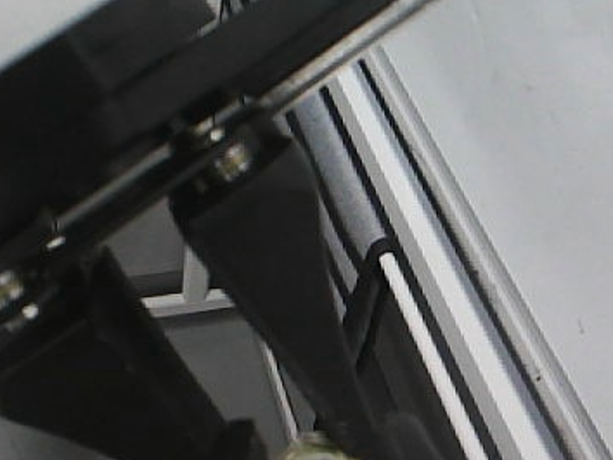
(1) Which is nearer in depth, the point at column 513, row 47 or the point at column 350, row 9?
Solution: The point at column 350, row 9.
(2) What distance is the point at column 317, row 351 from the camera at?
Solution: 14.1 cm.
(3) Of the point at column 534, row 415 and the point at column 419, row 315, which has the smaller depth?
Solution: The point at column 534, row 415.
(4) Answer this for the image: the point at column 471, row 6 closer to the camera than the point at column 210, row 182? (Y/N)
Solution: N.
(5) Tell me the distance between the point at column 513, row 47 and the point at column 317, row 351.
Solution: 25.7 cm.
